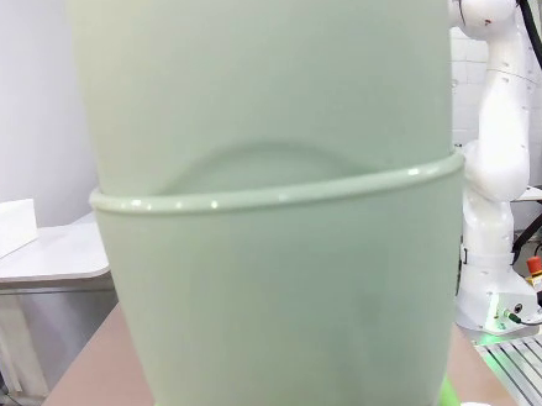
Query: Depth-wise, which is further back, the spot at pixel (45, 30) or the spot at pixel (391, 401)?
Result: The spot at pixel (45, 30)
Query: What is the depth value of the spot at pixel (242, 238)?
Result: 6.4 cm
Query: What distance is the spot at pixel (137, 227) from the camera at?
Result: 6.9 cm
